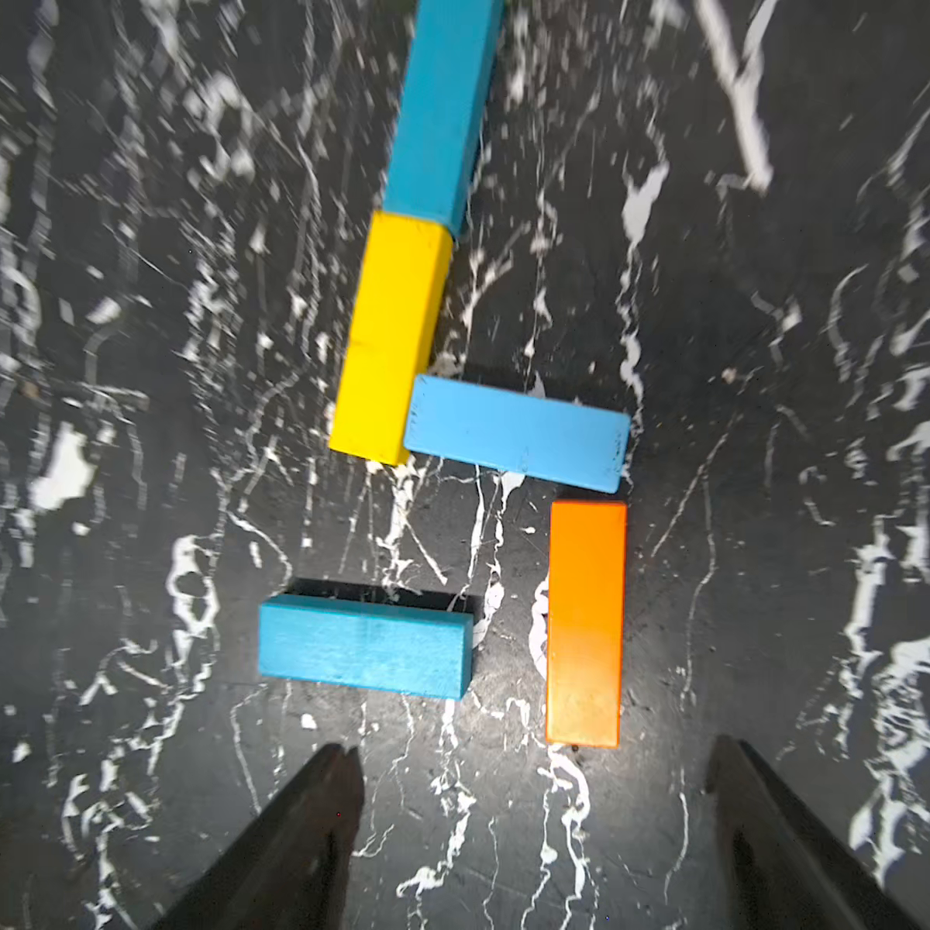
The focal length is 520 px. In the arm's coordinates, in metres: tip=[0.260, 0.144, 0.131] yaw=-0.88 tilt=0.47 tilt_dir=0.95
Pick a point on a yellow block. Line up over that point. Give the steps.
Yellow block: at (407, 256)
Spot straight below the gripper: (579, 608)
Error right in the picture ~ -0.068 m
Error up in the picture ~ 0.126 m
Picture right, in the arm's axes = (cos(yaw), sin(yaw)) = (cos(-0.88), sin(-0.88)) = (0.637, -0.771)
Picture up, in the arm's axes = (-sin(yaw), cos(yaw)) = (0.771, 0.637)
Move = error right * picture right + error up * picture up = -0.068 * (0.637, -0.771) + 0.126 * (0.771, 0.637) = (0.054, 0.133) m
Goal = tip + move = (0.260, 0.144) + (0.054, 0.133) = (0.314, 0.277) m
Length of the move = sqrt(0.054**2 + 0.133**2) = 0.144 m
Lined up already (within 0.02 m)? 0.144 >= 0.02, so no
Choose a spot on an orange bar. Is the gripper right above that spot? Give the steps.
Orange bar: at (587, 525)
Spot straight below the gripper: (579, 608)
Error right in the picture ~ 0.003 m
Error up in the picture ~ 0.030 m
Picture right, in the arm's axes = (cos(yaw), sin(yaw)) = (cos(-0.88), sin(-0.88)) = (0.637, -0.771)
Picture up, in the arm's axes = (-sin(yaw), cos(yaw)) = (0.771, 0.637)
Move = error right * picture right + error up * picture up = 0.003 * (0.637, -0.771) + 0.030 * (0.771, 0.637) = (0.025, 0.017) m
Goal = tip + move = (0.260, 0.144) + (0.025, 0.017) = (0.285, 0.161) m
Length of the move = sqrt(0.025**2 + 0.017**2) = 0.030 m
Lined up (within 0.02 m)? 0.030 >= 0.02, so no
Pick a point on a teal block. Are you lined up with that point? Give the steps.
Teal block: at (453, 46)
Spot straight below the gripper: (579, 608)
Error right in the picture ~ -0.048 m
Error up in the picture ~ 0.198 m
Picture right, in the arm's axes = (cos(yaw), sin(yaw)) = (cos(-0.88), sin(-0.88)) = (0.637, -0.771)
Picture up, in the arm's axes = (-sin(yaw), cos(yaw)) = (0.771, 0.637)
Move = error right * picture right + error up * picture up = -0.048 * (0.637, -0.771) + 0.198 * (0.771, 0.637) = (0.122, 0.163) m
Goal = tip + move = (0.260, 0.144) + (0.122, 0.163) = (0.382, 0.307) m
Length of the move = sqrt(0.122**2 + 0.163**2) = 0.204 m
Lined up (within 0.02 m)? 0.204 >= 0.02, so no
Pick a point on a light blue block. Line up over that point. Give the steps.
Light blue block: at (556, 440)
Spot straight below the gripper: (579, 608)
Error right in the picture ~ -0.009 m
Error up in the picture ~ 0.060 m
Picture right, in the arm's axes = (cos(yaw), sin(yaw)) = (cos(-0.88), sin(-0.88)) = (0.637, -0.771)
Picture up, in the arm's axes = (-sin(yaw), cos(yaw)) = (0.771, 0.637)
Move = error right * picture right + error up * picture up = -0.009 * (0.637, -0.771) + 0.060 * (0.771, 0.637) = (0.041, 0.045) m
Goal = tip + move = (0.260, 0.144) + (0.041, 0.045) = (0.301, 0.189) m
Length of the move = sqrt(0.041**2 + 0.045**2) = 0.061 m
Lined up already (within 0.02 m)? 0.061 >= 0.02, so no
